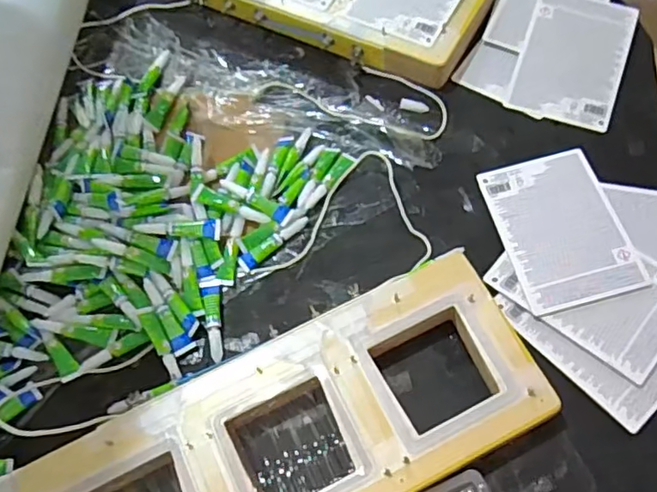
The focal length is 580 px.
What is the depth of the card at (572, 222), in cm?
57.7
